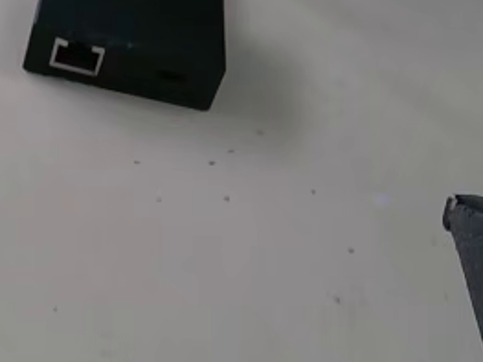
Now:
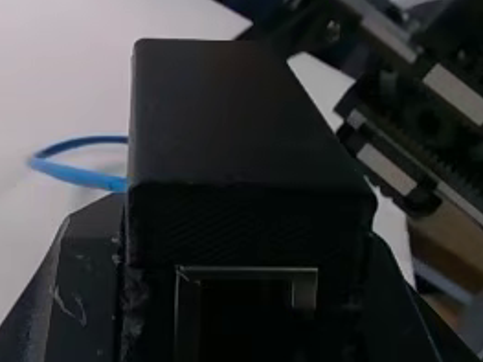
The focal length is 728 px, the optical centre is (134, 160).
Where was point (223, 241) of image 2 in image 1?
moved
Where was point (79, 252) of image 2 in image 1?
on the gripper
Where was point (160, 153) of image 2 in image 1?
on the gripper
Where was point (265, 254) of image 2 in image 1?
moved
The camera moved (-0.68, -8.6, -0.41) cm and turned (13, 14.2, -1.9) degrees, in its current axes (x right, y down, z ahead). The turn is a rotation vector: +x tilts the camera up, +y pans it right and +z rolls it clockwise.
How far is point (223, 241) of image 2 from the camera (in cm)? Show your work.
In image 1: it moved, so can't triangulate
Depth ≈ 6.5 cm
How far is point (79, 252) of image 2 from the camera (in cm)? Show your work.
In image 1: it moves with the camera, so can't triangulate
Depth ≈ 7.8 cm
